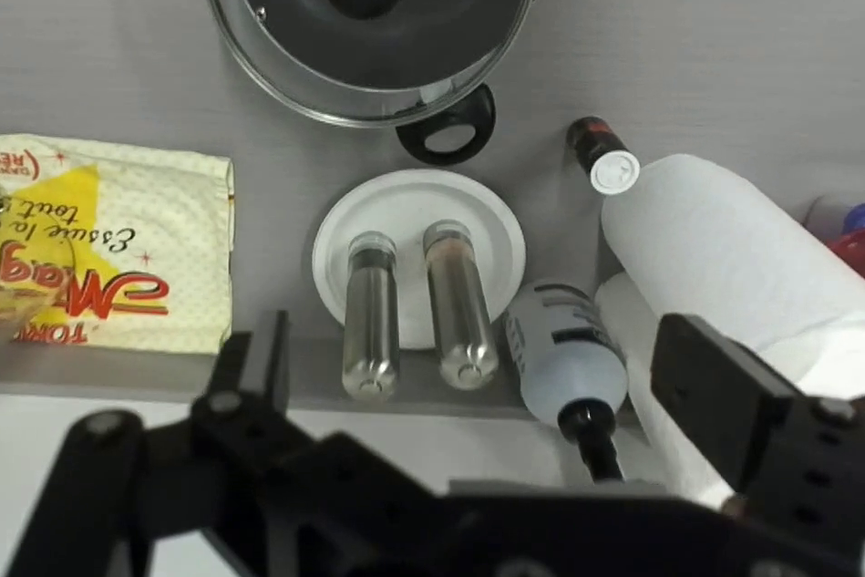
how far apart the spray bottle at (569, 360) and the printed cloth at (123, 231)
about 48.6 centimetres
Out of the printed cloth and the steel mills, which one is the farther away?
the printed cloth
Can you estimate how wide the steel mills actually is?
about 5.0 centimetres
